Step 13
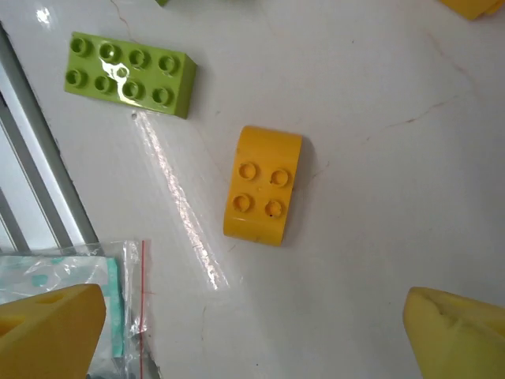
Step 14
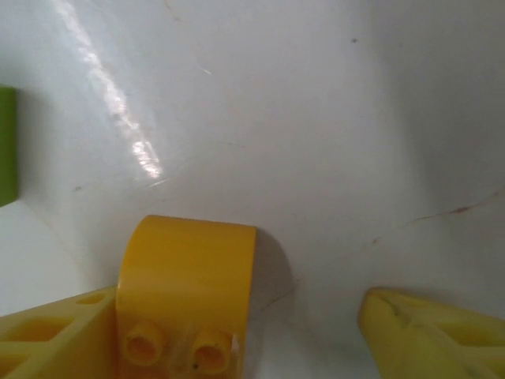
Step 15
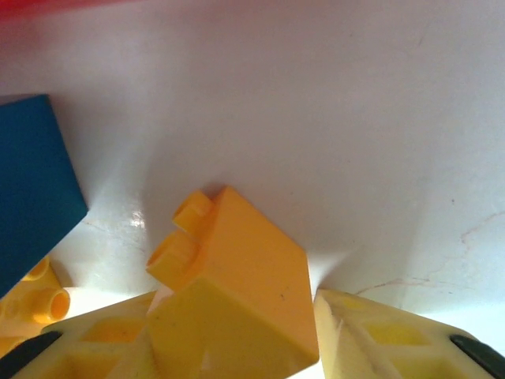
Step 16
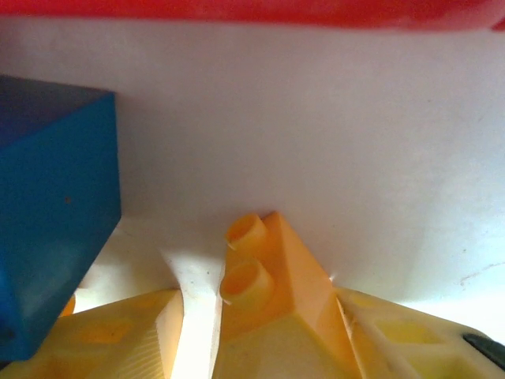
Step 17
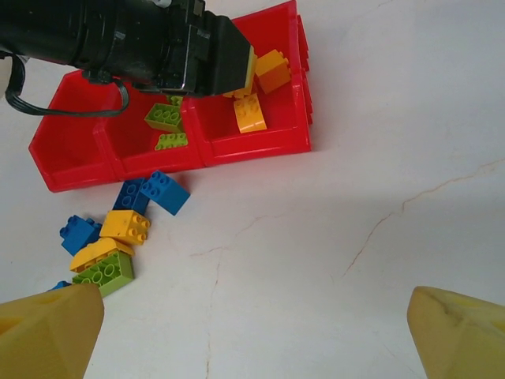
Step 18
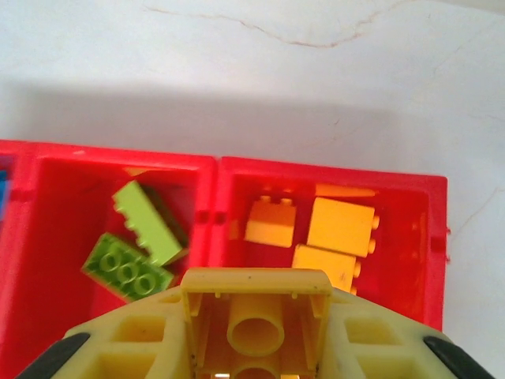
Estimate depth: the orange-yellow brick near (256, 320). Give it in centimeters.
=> 7.1 centimeters
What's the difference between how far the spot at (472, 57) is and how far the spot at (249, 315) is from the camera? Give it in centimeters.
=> 17.8 centimeters
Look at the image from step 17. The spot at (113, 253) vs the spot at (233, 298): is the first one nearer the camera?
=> No
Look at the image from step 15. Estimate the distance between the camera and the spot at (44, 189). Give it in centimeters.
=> 6.8 centimeters
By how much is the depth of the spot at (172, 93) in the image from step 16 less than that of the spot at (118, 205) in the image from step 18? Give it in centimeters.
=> 16.1 centimeters
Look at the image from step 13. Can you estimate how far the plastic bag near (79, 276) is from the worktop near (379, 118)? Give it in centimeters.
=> 19.8 centimeters
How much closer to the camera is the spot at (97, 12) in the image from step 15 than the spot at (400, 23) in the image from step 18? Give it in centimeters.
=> 19.6 centimeters
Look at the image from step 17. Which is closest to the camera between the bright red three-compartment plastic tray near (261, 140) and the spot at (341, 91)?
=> The bright red three-compartment plastic tray near (261, 140)
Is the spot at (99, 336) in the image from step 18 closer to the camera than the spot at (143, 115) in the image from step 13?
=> Yes
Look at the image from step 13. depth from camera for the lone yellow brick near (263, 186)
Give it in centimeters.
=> 15.7 centimeters
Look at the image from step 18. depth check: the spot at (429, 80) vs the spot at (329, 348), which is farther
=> The spot at (429, 80)
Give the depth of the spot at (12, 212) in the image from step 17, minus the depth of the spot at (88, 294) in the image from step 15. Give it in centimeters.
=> 38.8 centimeters
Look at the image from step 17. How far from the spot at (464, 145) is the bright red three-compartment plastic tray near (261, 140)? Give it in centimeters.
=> 19.4 centimeters
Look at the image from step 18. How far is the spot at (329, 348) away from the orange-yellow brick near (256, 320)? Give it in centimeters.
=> 1.8 centimeters
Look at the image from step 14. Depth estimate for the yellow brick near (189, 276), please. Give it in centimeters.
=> 7.4 centimeters
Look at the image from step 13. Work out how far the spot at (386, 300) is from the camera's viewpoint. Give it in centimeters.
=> 17.4 centimeters
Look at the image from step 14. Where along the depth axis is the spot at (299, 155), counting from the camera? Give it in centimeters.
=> 7.9 centimeters
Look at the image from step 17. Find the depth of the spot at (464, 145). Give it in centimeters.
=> 29.1 centimeters
